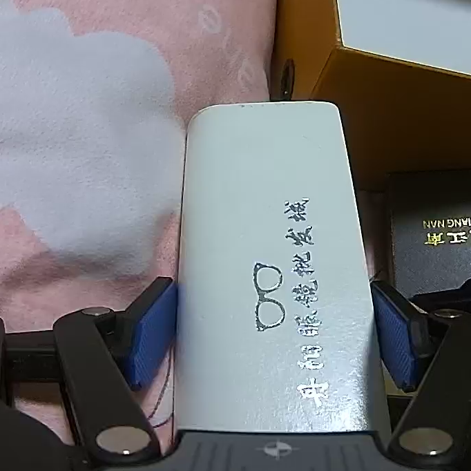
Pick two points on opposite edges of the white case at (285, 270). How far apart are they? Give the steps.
Physical size ≈ 5.3 cm
Endpoints: (179, 270), (366, 270)
Apparent size = 366 - 179 = 187 px
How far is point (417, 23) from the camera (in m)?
0.39
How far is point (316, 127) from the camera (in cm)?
17.5
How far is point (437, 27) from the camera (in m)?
0.39
